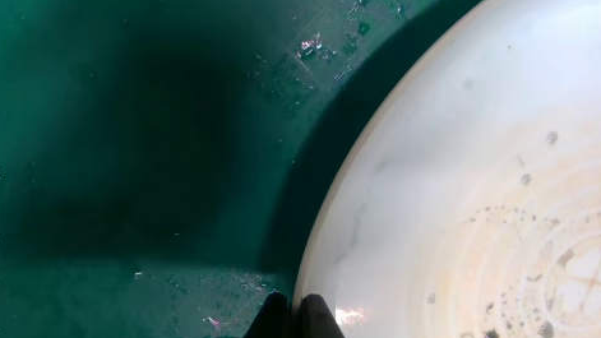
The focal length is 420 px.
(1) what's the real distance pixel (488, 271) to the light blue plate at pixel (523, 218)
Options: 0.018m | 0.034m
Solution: 0.018m
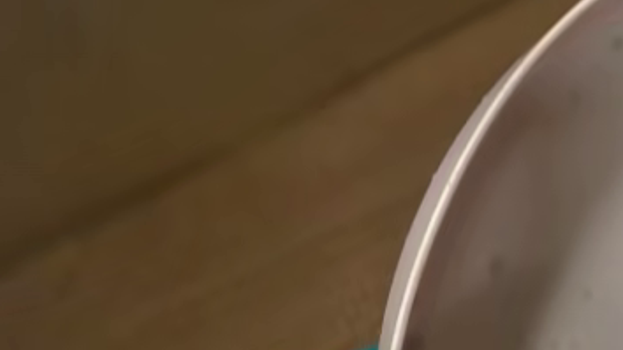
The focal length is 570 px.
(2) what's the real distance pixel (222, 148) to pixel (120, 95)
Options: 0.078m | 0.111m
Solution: 0.111m
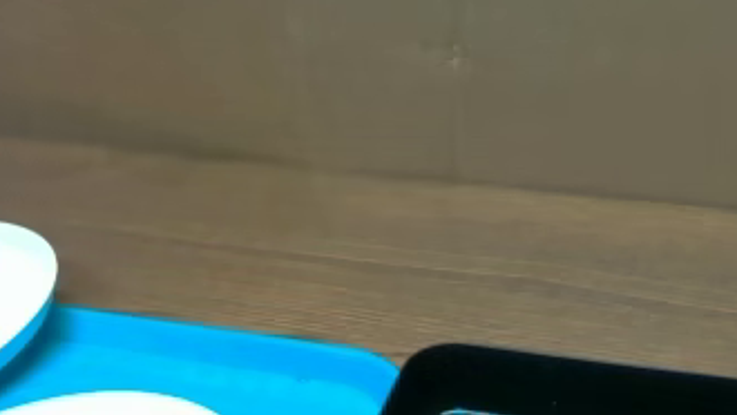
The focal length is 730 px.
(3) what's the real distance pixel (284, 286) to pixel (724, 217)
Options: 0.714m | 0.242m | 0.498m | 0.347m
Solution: 0.347m
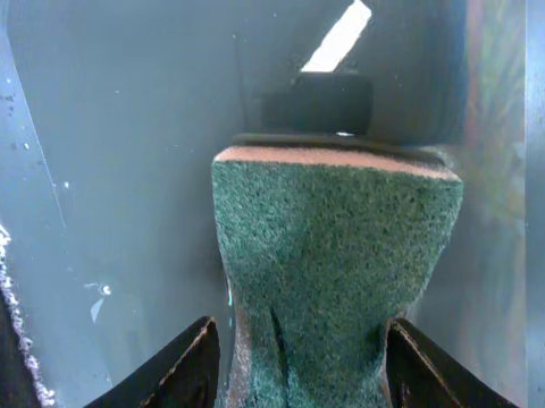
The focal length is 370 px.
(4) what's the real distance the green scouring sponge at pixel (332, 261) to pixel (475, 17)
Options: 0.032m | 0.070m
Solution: 0.070m
